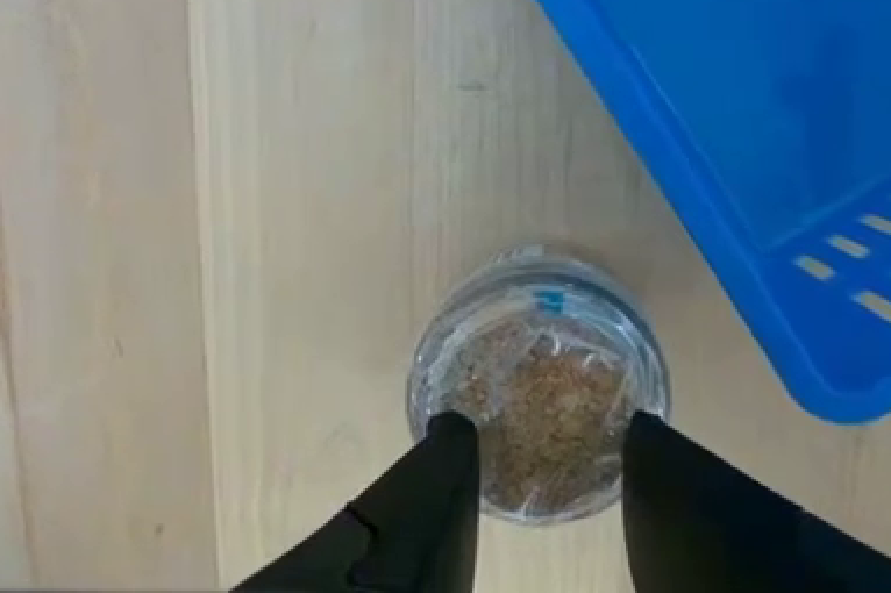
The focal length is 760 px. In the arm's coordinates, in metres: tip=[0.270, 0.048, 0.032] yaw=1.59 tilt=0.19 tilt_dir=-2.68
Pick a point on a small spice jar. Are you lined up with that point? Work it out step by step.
Small spice jar: at (540, 354)
Where the gripper would land: (546, 448)
Offset right in the picture ≈ -0.001 m
Offset up in the picture ≈ 0.016 m
Picture right, in the arm's axes = (cos(yaw), sin(yaw)) = (cos(1.59), sin(1.59)) = (-0.019, 1.000)
Picture up, in the arm's axes = (-sin(yaw), cos(yaw)) = (-1.000, -0.019)
Move = offset right × picture right + offset up × picture up = -0.001 × (-0.019, 1.000) + 0.016 × (-1.000, -0.019) = (-0.016, -0.001) m
New position = tip + move = (0.270, 0.048) + (-0.016, -0.001) = (0.254, 0.047) m
Distance to move = √((-0.016)² + (-0.001)²) = 0.016 m
Lined up (within 0.02 m)? 0.016 < 0.02, so yes
